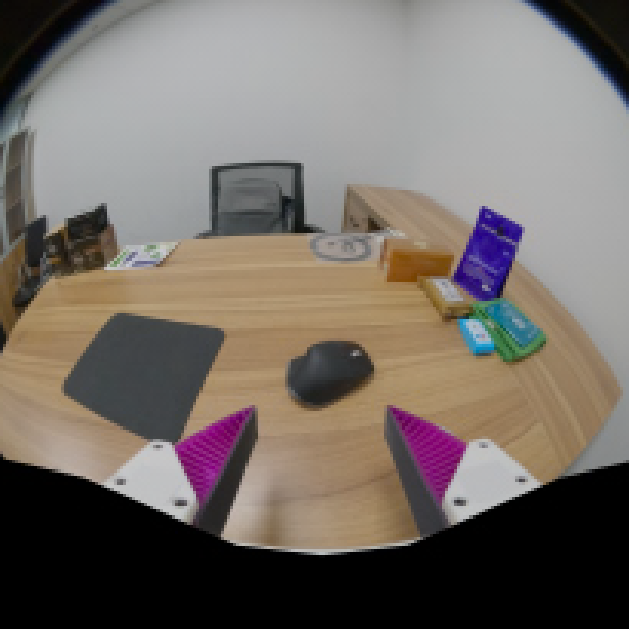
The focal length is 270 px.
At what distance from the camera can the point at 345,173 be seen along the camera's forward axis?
1605mm

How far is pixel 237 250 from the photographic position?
0.643m

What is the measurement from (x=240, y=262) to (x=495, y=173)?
1043 millimetres

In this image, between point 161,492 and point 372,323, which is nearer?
point 161,492

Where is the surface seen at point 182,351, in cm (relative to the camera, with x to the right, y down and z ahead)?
(-19.8, 5.5, 36.6)

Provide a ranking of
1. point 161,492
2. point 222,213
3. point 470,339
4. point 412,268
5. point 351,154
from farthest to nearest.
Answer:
point 351,154
point 222,213
point 412,268
point 470,339
point 161,492

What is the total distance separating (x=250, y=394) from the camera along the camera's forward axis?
322 millimetres

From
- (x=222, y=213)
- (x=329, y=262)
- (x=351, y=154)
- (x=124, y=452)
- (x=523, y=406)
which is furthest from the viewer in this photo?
(x=351, y=154)

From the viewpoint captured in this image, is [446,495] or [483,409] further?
[483,409]

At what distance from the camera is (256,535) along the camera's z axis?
7.27 inches

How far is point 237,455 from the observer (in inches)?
4.58

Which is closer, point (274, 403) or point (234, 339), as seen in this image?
point (274, 403)

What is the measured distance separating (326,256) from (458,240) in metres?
0.523

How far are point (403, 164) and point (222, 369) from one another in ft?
5.947

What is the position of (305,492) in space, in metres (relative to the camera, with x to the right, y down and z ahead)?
(-0.011, 0.180, 0.228)

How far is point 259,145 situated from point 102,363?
62.64 inches

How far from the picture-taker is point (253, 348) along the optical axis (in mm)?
386

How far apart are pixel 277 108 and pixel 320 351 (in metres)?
1.649

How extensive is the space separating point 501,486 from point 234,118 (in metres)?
1.859

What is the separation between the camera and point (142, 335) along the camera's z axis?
0.381m

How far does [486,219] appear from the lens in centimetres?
47.5

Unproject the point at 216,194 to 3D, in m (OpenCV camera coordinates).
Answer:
(-0.435, -0.524, 1.043)

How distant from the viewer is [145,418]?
0.884 ft
